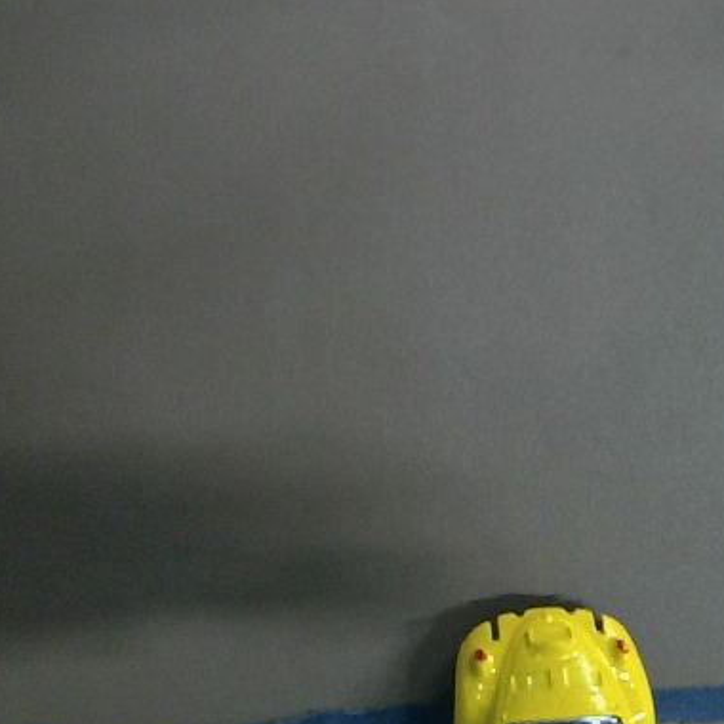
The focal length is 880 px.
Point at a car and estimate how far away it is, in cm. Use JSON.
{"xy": [551, 709], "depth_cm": 18.9}
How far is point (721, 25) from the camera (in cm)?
21.2
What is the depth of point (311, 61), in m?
0.203
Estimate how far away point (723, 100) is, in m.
0.213
